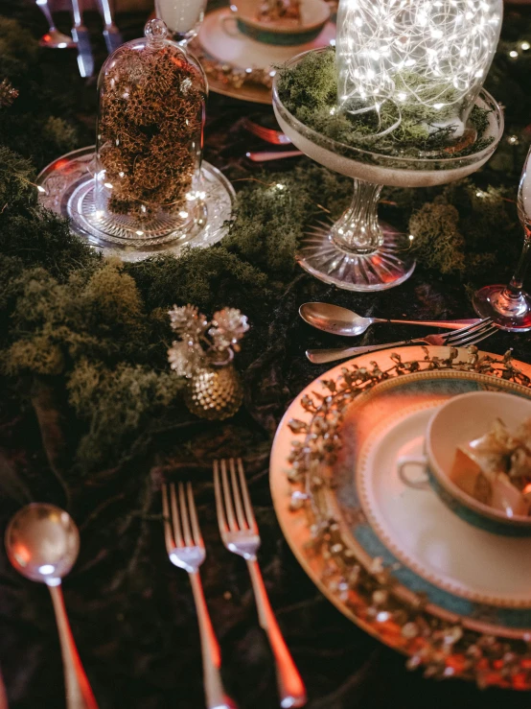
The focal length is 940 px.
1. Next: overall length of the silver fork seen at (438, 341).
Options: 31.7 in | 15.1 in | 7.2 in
7.2 in
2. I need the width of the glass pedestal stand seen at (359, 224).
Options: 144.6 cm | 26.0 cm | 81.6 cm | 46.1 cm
26.0 cm
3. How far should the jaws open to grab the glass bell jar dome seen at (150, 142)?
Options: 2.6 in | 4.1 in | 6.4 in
4.1 in
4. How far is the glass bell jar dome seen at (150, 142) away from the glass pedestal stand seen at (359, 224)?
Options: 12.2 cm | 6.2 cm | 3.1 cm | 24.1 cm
24.1 cm
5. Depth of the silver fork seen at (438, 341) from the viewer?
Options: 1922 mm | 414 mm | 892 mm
892 mm
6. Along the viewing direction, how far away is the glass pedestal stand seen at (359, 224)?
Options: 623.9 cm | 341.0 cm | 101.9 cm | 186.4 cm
101.9 cm
